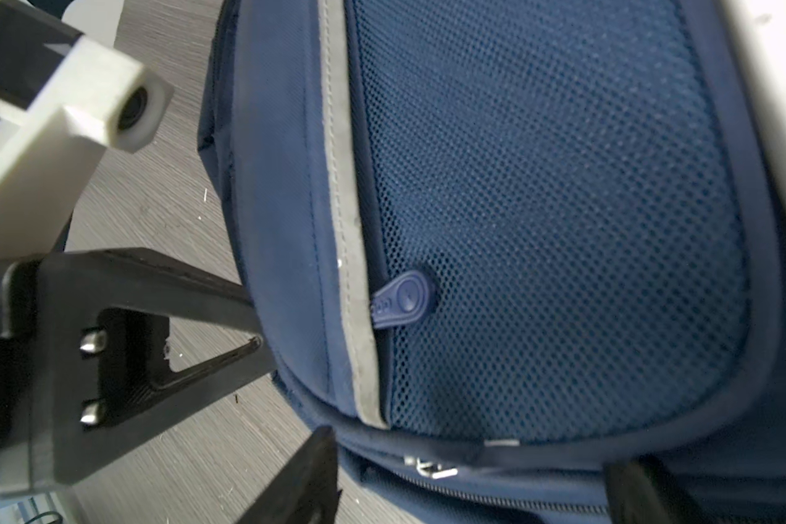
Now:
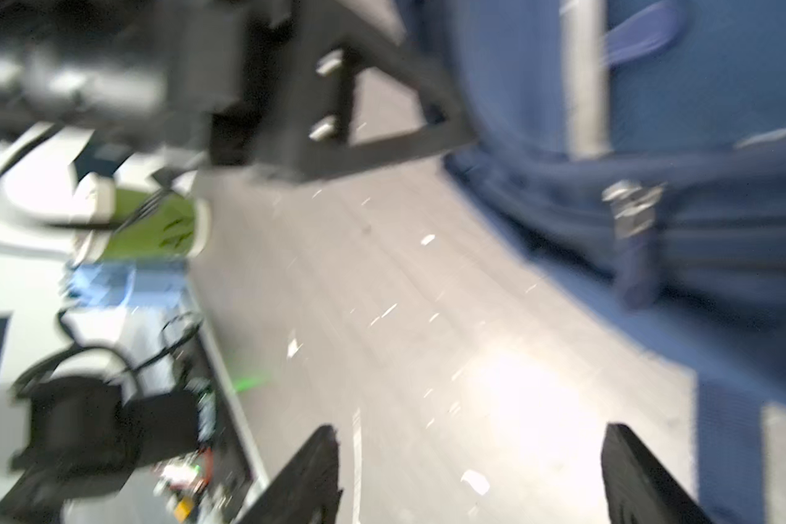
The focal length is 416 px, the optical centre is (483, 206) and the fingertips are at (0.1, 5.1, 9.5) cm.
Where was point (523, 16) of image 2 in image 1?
[306, 259]
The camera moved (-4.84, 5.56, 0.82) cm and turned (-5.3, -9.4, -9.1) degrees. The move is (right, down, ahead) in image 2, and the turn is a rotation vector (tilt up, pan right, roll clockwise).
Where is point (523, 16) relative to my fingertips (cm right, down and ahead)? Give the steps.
Match in image 1: (306, 259)
Lens distortion: small, but non-square pixels can throw off triangulation
Depth ≈ 14.4 cm
Right of the camera ≈ 1.4 cm
Down from the camera ≈ -6.1 cm
Offset = (right, down, depth) - fingertips = (1.4, -6.1, 14.4) - (0.1, 5.1, 9.5) = (1.3, -11.2, 4.9) cm
Between the fingers? no
